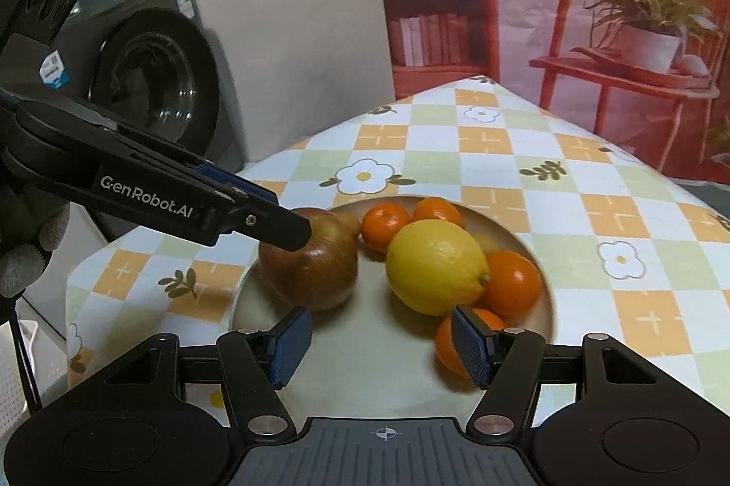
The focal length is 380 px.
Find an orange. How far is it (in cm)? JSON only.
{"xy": [383, 219], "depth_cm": 27.1}
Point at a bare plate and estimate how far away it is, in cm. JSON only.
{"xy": [369, 363], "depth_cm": 21.9}
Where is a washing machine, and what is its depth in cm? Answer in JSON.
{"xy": [131, 48], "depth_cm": 75.7}
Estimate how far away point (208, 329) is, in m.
0.251
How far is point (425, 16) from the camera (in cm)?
64.5
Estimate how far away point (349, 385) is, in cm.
21.0
